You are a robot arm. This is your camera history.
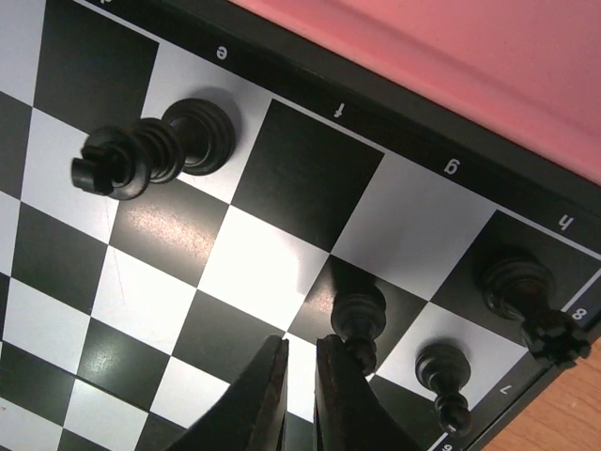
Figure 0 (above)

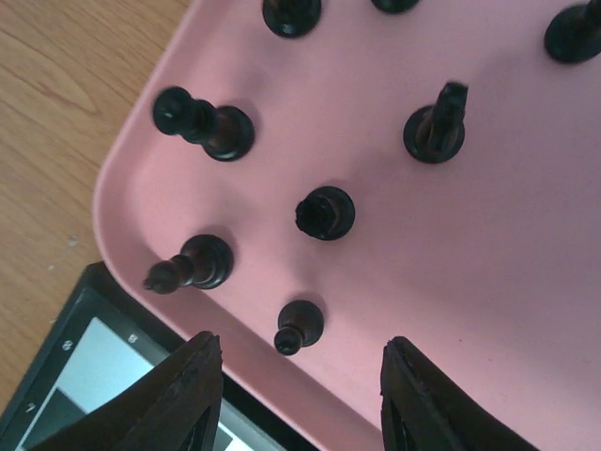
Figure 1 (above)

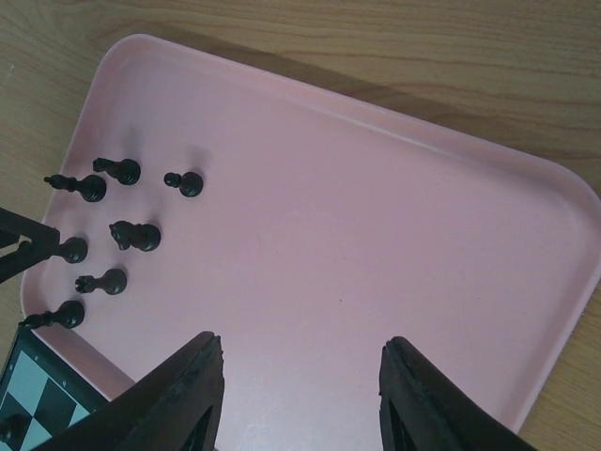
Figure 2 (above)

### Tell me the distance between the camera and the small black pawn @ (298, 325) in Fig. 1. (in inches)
Around 4.6 inches.

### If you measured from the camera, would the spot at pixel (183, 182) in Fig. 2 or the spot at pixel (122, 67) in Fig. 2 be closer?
The spot at pixel (183, 182) in Fig. 2.

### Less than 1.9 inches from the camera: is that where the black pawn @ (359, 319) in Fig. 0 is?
No.

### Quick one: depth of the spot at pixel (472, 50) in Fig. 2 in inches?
Around 7.0 inches.

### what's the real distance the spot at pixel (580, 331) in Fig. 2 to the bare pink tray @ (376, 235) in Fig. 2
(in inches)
Around 3.7 inches.

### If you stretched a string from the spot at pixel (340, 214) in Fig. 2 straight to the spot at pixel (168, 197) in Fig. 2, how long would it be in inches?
Around 4.5 inches.

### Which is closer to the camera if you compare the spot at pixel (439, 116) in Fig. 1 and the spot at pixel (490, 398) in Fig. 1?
The spot at pixel (439, 116) in Fig. 1.

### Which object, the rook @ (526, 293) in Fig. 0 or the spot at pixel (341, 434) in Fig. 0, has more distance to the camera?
The rook @ (526, 293) in Fig. 0.

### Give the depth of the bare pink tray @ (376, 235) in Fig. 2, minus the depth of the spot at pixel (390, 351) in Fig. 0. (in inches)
2.8 inches.

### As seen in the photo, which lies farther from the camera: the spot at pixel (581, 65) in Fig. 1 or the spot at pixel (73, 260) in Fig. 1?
The spot at pixel (73, 260) in Fig. 1.

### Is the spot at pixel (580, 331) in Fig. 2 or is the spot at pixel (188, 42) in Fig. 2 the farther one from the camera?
The spot at pixel (188, 42) in Fig. 2.

